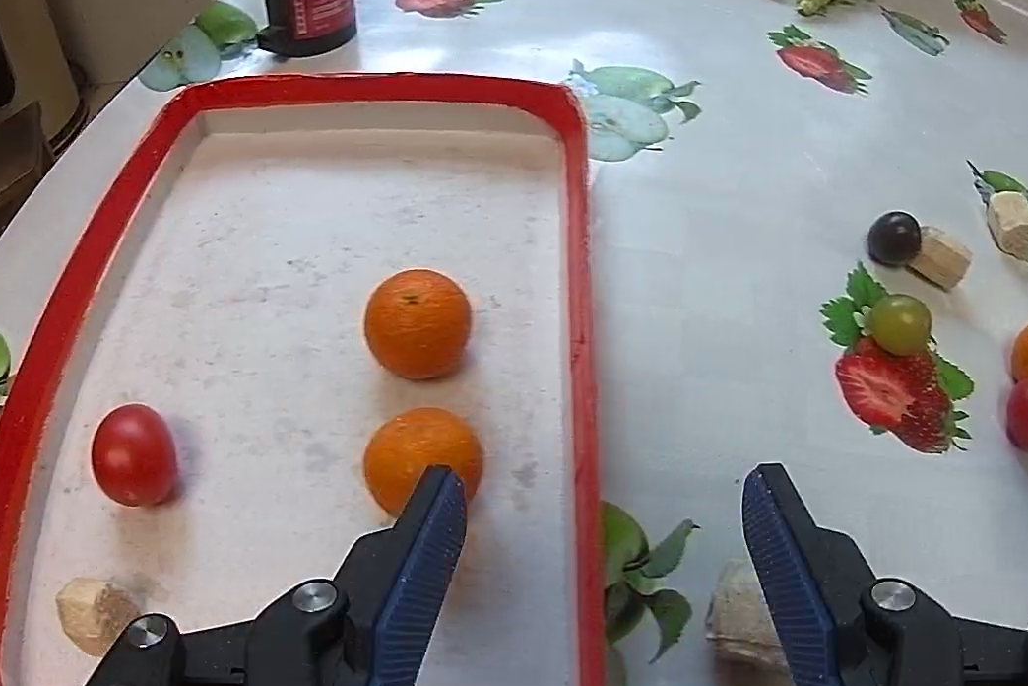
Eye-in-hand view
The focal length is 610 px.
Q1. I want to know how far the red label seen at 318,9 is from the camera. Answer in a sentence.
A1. The distance from the camera to the red label seen at 318,9 comes out to 29.3 cm.

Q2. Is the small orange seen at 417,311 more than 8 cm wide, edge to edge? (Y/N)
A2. N

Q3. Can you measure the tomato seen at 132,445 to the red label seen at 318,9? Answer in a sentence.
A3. Measured in 3D, the distance from the tomato seen at 132,445 to the red label seen at 318,9 is 26.8 cm.

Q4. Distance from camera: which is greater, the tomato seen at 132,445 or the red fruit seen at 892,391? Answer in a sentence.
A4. When the tomato seen at 132,445 and the red fruit seen at 892,391 are compared by camera distance, the farther is the red fruit.

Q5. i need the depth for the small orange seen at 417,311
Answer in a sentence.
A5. Along the camera's viewing axis, the small orange seen at 417,311 is 18.1 cm out.

